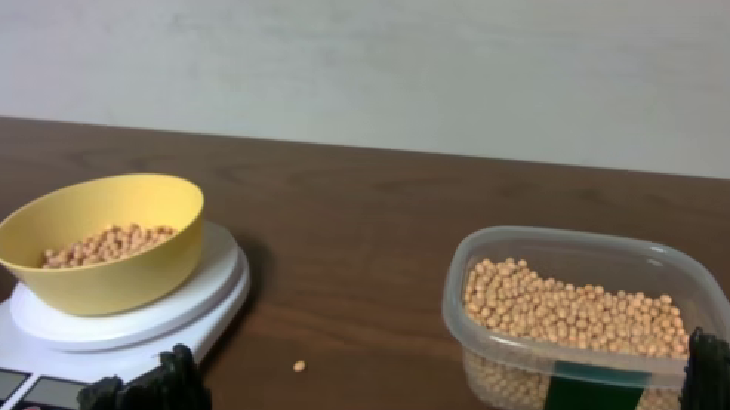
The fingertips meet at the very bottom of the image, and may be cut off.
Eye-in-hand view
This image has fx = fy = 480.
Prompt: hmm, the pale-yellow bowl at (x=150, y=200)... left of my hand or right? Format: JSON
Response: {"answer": "left"}

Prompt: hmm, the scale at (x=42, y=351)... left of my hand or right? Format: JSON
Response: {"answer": "left"}

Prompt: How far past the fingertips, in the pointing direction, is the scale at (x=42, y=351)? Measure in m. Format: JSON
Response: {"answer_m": 0.157}

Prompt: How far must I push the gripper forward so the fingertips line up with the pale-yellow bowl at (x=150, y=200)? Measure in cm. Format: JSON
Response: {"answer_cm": 25.8}

